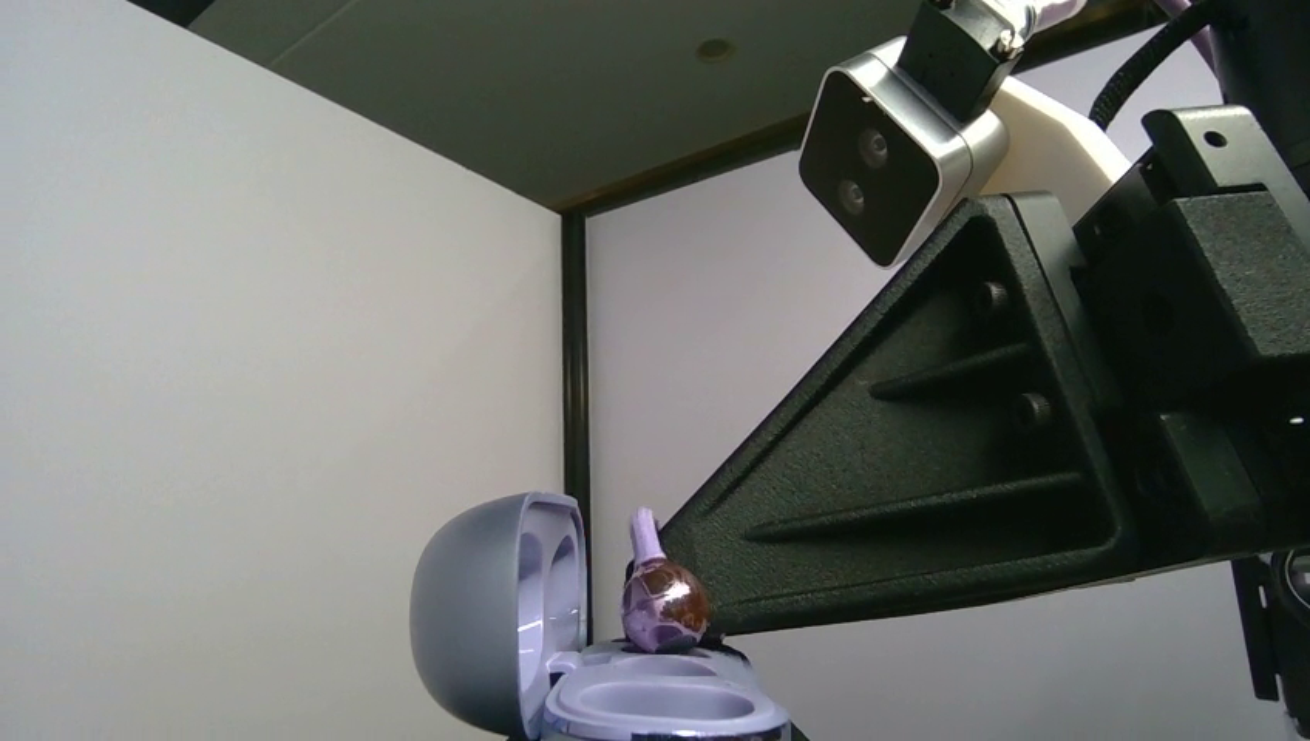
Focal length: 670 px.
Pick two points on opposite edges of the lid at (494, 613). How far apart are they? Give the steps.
True size ≈ 2.9 cm
Endpoints: (411, 611), (584, 616)
Size in pixels = √((584 − 411)² + (616 − 611)²) = 173 px
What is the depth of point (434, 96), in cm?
222.5
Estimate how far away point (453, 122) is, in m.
2.379
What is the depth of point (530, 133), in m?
2.495
